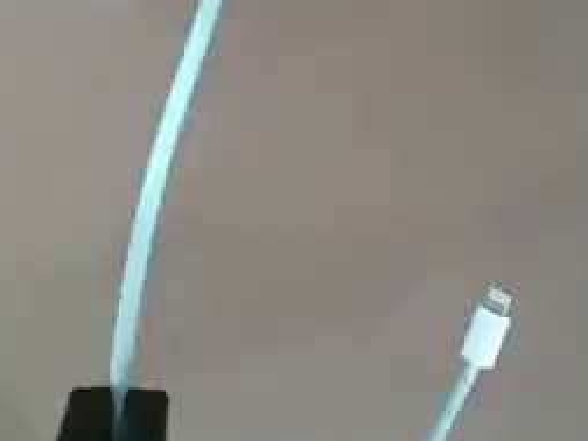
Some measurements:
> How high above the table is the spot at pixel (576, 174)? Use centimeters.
Its height is 0.0 cm.
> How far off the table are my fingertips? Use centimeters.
The drop is 27.2 cm.
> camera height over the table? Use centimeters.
It's 39.5 cm up.
